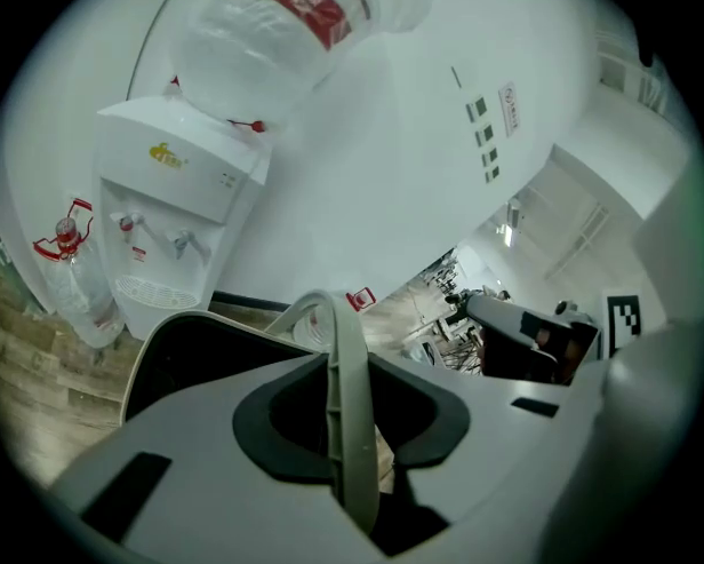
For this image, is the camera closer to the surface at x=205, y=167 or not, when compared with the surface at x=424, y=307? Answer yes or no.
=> Yes
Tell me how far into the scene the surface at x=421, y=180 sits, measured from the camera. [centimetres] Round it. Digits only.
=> 58
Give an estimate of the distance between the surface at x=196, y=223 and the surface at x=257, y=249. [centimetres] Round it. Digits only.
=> 41
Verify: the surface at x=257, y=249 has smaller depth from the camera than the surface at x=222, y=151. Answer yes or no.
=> No
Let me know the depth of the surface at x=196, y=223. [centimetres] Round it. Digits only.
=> 22
